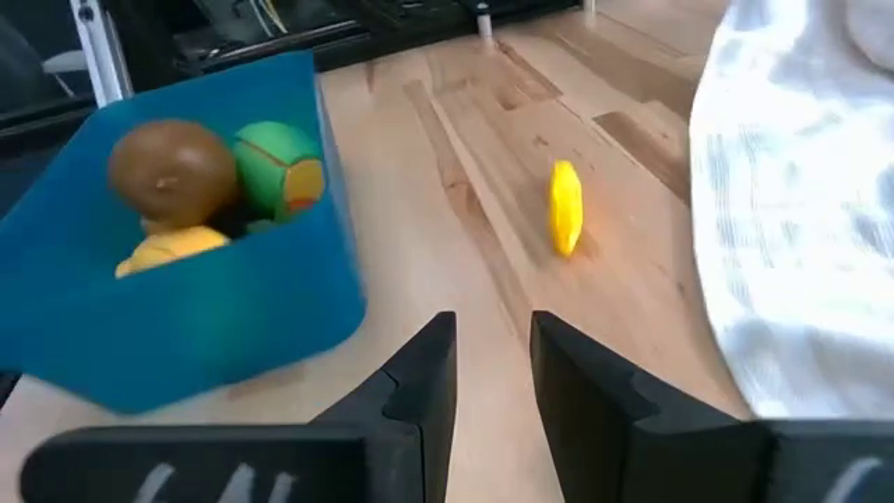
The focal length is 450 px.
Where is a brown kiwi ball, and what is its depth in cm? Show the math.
Pixel: (172, 161)
Opposite edges: (139, 128), (209, 217)
Size in pixels = √((209 - 139)² + (217 - 128)²) = 113 px
True size ≈ 4.9 cm
Distance from the camera = focal length × true size / size in pixels = 450 × 4.9 / 113 = 19.5 cm
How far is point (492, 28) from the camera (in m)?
0.447
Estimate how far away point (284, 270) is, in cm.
14.5
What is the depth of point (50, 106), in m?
0.437
